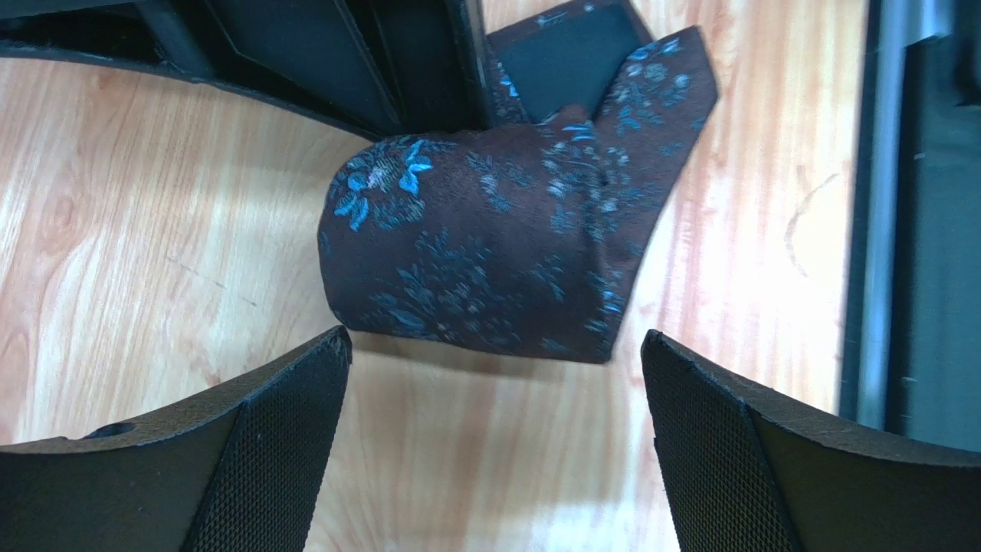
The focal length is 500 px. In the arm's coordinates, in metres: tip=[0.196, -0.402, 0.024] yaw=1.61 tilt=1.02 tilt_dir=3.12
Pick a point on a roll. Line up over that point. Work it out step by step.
Roll: at (496, 241)
Spot straight below the gripper: (494, 344)
Gap right in the picture ≈ -0.003 m
Gap up in the picture ≈ 0.021 m
Picture right, in the arm's axes = (cos(yaw), sin(yaw)) = (cos(1.61), sin(1.61)) = (-0.039, 0.999)
Picture up, in the arm's axes = (-sin(yaw), cos(yaw)) = (-0.999, -0.039)
Move = gap right × picture right + gap up × picture up = -0.003 × (-0.039, 0.999) + 0.021 × (-0.999, -0.039) = (-0.021, -0.004) m
New position = tip + move = (0.196, -0.402) + (-0.021, -0.004) = (0.175, -0.406) m
Distance to move = √((-0.021)² + (-0.004)²) = 0.021 m
Already lined up (within 0.02 m)? 0.021 ≥ 0.02, so no
